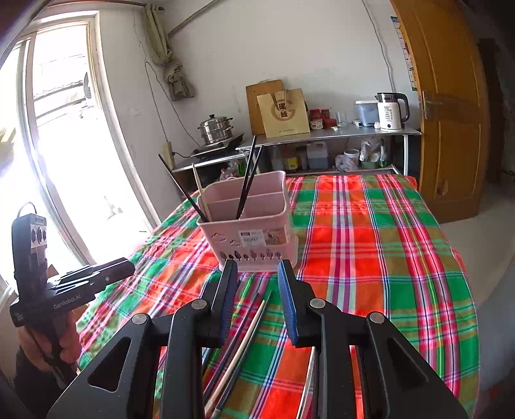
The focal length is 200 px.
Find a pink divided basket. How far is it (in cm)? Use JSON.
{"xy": [258, 240], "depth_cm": 30.7}
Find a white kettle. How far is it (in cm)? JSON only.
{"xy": [390, 121], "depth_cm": 84.4}
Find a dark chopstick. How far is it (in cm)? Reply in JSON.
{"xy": [249, 184], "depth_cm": 28.2}
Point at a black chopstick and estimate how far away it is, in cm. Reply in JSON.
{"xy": [202, 216], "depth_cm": 32.9}
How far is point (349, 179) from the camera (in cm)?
54.0
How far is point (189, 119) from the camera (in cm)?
164.3
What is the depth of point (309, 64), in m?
1.15
